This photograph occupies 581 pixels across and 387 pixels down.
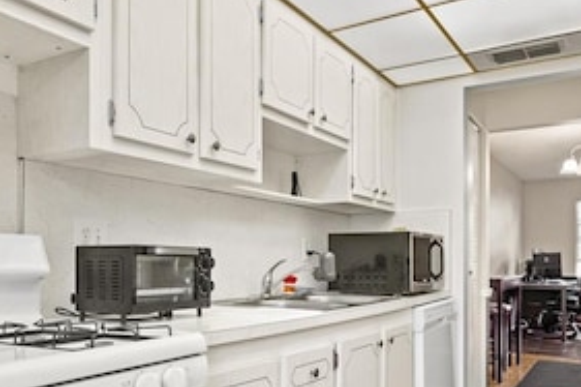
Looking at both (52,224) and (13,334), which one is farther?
(52,224)

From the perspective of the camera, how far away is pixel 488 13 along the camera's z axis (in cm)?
259

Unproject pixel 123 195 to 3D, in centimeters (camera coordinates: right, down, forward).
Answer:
(-59, 2, 193)

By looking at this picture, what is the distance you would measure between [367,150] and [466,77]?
31.4 inches

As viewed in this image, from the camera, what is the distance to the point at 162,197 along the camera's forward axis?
2.11 m

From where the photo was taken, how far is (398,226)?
11.3ft

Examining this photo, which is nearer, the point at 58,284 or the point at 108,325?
the point at 108,325

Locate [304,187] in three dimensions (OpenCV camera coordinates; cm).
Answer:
(8, -2, 300)

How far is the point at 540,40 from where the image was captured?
2871mm

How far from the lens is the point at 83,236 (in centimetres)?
177

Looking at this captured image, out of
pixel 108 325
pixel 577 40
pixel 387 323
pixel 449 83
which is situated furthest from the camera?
pixel 449 83

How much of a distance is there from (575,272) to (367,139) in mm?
7291

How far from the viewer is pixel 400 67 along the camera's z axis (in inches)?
128

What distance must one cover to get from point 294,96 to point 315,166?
0.63 metres

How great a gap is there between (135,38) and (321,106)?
1.15 m

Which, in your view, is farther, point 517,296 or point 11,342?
point 517,296

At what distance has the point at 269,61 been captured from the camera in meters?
2.28

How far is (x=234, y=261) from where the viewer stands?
2475 mm

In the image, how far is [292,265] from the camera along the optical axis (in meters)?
2.89

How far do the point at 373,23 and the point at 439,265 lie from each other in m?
1.36

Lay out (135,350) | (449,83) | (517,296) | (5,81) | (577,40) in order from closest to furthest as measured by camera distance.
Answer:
(135,350) < (5,81) < (577,40) < (449,83) < (517,296)

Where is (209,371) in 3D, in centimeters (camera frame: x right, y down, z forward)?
(-20, 45, 134)

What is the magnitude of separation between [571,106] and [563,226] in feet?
18.2
